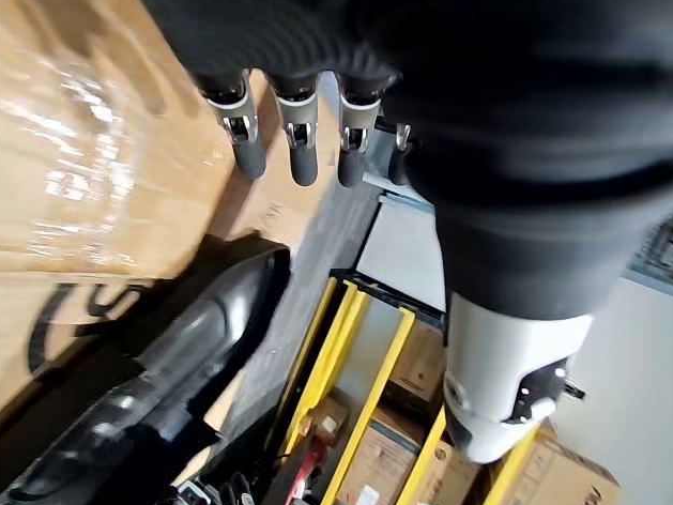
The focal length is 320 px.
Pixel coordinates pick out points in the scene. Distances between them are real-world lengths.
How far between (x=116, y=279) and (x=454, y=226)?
0.264 metres

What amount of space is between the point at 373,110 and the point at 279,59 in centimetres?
5.4

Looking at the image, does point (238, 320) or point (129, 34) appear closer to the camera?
point (129, 34)

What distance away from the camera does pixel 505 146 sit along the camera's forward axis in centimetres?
5.5

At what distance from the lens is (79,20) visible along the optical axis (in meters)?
0.160

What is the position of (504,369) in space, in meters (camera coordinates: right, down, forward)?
(0.045, 0.031, 0.085)

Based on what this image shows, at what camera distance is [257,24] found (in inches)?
2.81

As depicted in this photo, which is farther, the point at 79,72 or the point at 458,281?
the point at 79,72

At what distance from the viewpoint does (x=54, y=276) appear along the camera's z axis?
20.7cm

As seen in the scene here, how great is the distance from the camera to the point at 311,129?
14.6 cm

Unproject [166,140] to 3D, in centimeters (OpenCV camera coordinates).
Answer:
(-11.8, -7.8, 23.0)

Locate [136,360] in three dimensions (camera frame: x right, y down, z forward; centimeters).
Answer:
(-15.9, 8.6, 25.9)

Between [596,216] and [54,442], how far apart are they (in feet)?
1.057

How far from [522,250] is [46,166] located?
224 mm

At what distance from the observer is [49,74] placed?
0.159 m

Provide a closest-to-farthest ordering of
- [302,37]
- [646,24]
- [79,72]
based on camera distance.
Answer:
1. [646,24]
2. [302,37]
3. [79,72]

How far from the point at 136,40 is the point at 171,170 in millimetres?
83

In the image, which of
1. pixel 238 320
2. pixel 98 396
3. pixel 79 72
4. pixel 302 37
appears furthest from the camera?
pixel 238 320

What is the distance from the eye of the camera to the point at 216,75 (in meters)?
0.094

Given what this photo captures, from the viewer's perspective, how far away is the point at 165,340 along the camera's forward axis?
0.289 meters

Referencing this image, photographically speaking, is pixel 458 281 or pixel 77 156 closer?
pixel 458 281

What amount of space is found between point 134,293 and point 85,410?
89mm

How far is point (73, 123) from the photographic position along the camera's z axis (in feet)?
0.580
